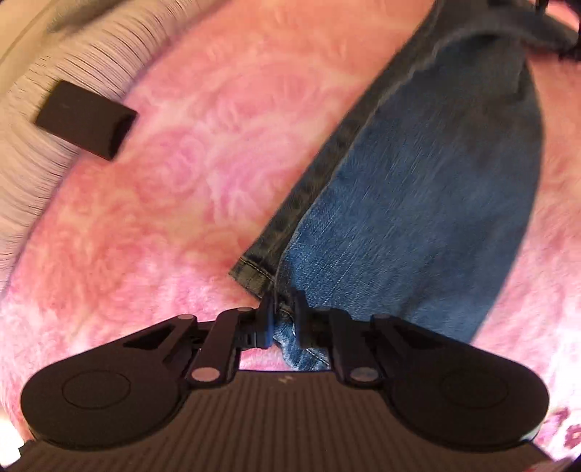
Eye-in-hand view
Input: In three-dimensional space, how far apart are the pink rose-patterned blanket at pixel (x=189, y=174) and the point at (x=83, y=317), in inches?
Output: ~8.0 inches
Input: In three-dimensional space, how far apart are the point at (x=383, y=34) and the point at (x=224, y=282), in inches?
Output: ~12.9 inches
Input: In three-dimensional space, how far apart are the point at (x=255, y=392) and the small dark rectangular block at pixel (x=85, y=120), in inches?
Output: ~14.9 inches
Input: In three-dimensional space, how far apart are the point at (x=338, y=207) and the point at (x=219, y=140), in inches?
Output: ~5.4 inches
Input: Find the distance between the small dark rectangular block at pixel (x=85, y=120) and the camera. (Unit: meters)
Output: Approximately 0.263 meters.
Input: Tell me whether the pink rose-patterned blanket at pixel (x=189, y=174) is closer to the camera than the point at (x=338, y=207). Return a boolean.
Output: false
